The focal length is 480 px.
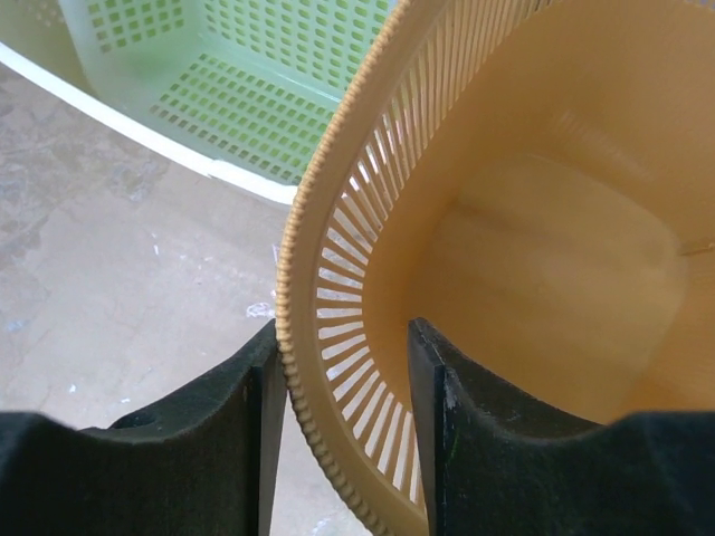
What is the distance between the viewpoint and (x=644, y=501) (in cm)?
3.4

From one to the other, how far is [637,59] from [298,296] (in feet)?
0.841

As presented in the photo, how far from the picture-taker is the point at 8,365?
1.485 feet

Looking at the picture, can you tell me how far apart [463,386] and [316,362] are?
0.044m

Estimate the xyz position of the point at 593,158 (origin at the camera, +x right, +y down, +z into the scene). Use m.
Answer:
(0.181, -0.084, 0.370)

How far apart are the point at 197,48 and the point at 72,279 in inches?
9.68

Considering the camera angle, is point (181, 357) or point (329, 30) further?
point (181, 357)

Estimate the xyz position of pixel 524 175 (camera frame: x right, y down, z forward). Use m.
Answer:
(0.134, -0.074, 0.389)

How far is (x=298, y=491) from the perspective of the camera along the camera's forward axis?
41.0 centimetres

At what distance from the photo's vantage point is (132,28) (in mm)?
392

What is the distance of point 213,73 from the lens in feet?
1.409

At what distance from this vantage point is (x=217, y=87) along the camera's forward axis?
425 millimetres

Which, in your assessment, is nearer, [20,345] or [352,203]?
[352,203]

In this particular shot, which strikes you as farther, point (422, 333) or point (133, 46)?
point (133, 46)

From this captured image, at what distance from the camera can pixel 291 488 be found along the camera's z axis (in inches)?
16.17

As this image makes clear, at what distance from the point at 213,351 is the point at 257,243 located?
0.341 feet

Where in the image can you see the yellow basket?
(553, 268)

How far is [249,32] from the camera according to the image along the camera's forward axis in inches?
16.21
